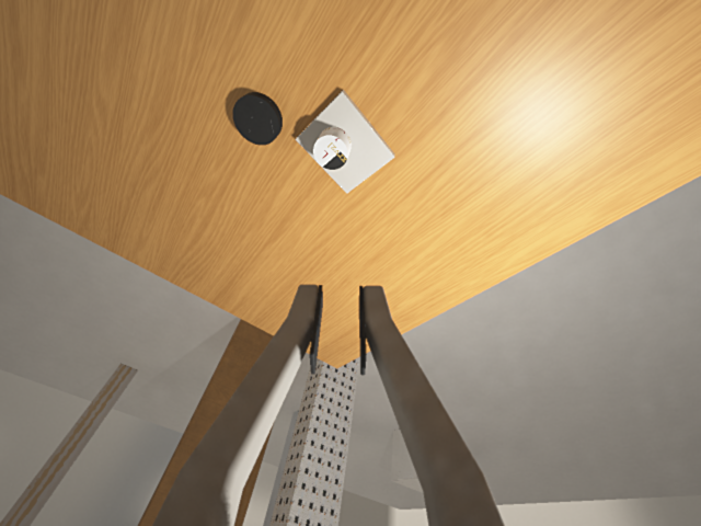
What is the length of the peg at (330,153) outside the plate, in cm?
2.8 cm
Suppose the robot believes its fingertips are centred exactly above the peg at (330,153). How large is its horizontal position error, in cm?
6.2 cm
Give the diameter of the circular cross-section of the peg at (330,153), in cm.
4.0 cm
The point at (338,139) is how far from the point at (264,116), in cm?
9.5 cm
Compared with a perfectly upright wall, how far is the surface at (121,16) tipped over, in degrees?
90 deg
